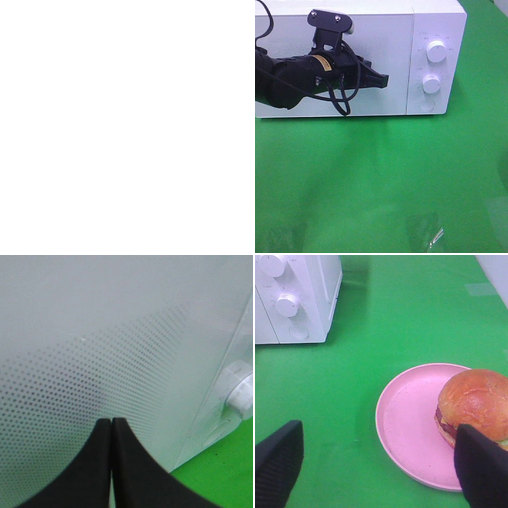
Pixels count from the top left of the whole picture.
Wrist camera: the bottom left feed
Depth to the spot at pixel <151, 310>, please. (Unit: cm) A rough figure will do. It's 17 centimeters away.
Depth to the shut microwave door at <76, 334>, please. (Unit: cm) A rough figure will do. It's 15 centimeters away.
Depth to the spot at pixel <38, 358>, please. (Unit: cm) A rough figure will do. It's 14 centimeters away.
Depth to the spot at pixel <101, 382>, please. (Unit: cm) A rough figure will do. It's 17 centimeters away.
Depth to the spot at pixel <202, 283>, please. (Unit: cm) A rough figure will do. It's 19 centimeters away.
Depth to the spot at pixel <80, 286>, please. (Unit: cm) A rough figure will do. It's 13 centimeters away.
